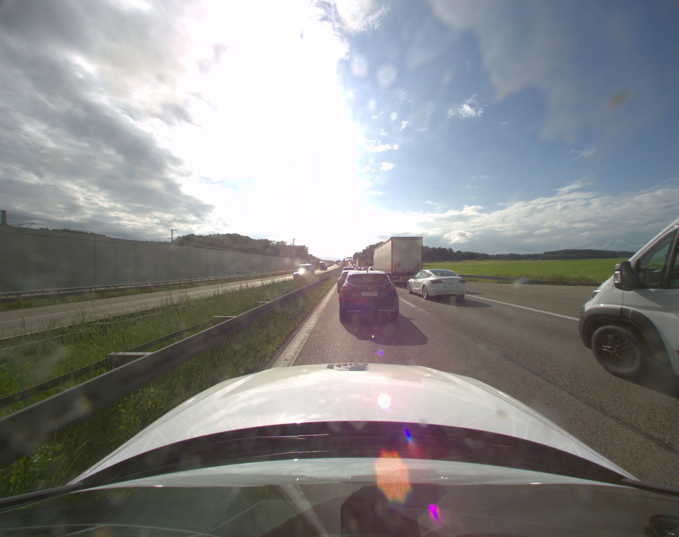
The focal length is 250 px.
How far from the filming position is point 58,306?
14.9 meters

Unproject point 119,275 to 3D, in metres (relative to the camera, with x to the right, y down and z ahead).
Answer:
(-24.41, 0.87, 27.63)

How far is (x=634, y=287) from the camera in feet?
10.7

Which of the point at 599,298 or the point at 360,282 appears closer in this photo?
the point at 599,298

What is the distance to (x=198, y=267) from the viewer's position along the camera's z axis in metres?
42.5

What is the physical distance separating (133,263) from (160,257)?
4.23 meters

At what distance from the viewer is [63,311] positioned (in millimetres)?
12291

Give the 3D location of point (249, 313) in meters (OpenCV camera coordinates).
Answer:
(-1.86, 0.91, 4.98)

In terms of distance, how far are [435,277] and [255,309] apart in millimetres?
8876

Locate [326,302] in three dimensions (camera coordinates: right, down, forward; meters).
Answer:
(-0.80, 1.58, 11.42)

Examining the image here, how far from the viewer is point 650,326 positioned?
3.09 m

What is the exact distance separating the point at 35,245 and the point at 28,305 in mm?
9115

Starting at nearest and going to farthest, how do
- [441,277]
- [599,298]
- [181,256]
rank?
[599,298] < [441,277] < [181,256]

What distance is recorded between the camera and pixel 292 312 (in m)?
7.27

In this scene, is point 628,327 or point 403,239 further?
point 403,239

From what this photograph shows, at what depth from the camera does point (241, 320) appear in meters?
4.71

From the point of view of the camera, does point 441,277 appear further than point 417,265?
No

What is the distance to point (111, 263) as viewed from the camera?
26.7 metres

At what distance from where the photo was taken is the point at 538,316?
24.9ft

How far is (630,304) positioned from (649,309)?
0.67 ft

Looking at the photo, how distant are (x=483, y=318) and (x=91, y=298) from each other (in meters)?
24.8

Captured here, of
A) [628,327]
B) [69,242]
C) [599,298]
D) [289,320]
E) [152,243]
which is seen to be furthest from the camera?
[152,243]

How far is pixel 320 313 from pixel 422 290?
6264 mm
